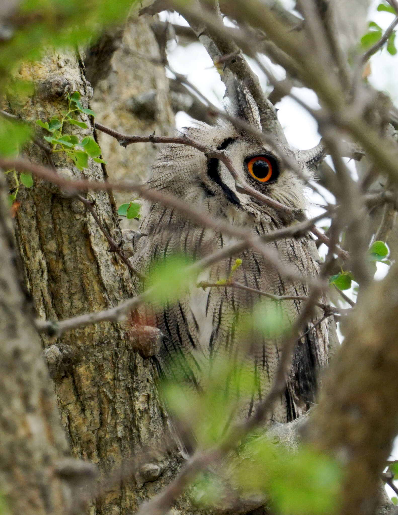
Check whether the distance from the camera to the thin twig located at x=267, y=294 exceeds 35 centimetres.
Yes.
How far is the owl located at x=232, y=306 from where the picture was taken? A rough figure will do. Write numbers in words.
Fifty-five centimetres.
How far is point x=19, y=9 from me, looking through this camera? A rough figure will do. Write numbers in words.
Thirty-two centimetres.
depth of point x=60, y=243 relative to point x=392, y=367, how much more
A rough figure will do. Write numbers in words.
Eighteen centimetres.
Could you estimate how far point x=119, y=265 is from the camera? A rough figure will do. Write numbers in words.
Fifty-two centimetres.
